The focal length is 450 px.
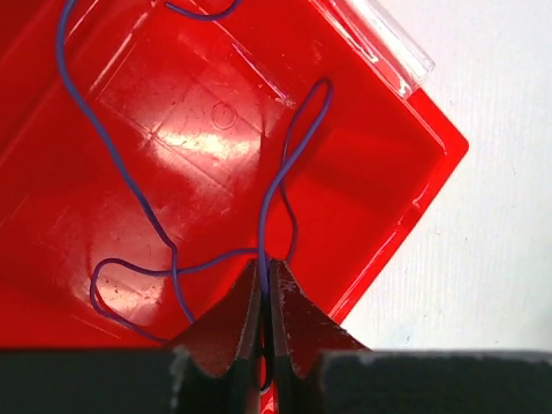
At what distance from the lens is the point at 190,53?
0.188 m

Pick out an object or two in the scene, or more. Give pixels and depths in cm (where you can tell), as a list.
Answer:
- thin purple cable (130,179)
- clear label holder (375,25)
- red bin (38,70): 10.7 cm

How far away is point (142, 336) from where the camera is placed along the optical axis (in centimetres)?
21.3

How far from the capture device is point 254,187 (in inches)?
8.45

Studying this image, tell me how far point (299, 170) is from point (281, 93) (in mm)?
38

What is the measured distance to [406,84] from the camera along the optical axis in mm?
144

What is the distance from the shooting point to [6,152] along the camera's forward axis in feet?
0.354

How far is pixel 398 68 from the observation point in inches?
5.54

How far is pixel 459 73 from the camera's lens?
24.8 centimetres

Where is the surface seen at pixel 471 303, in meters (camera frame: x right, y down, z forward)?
(0.130, 0.064, 0.298)

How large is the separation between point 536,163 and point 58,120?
0.282 meters

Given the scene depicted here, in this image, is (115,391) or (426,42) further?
(426,42)

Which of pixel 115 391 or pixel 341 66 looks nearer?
pixel 115 391

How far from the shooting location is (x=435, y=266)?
0.911ft

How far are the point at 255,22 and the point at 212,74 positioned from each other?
4.0 cm

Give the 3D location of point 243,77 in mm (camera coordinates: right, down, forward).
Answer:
(-14, -57, 200)

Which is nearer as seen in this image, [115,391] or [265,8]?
[115,391]

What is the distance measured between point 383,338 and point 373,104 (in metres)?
0.169
